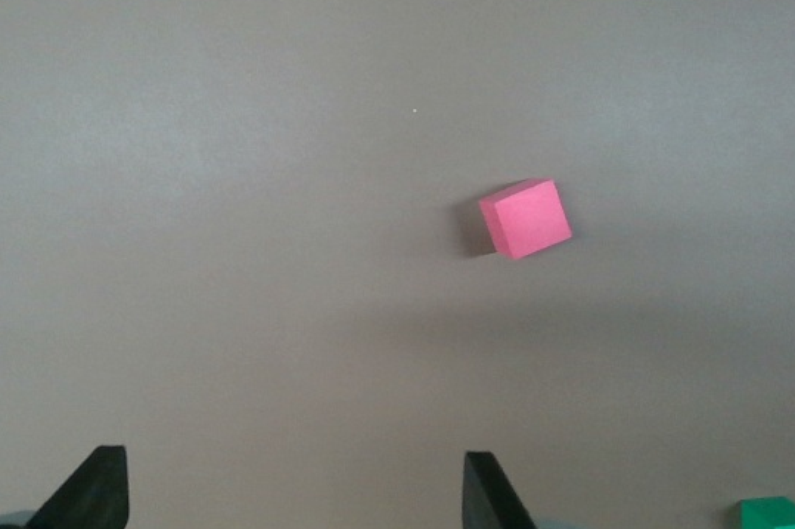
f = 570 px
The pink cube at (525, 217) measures 69mm across.
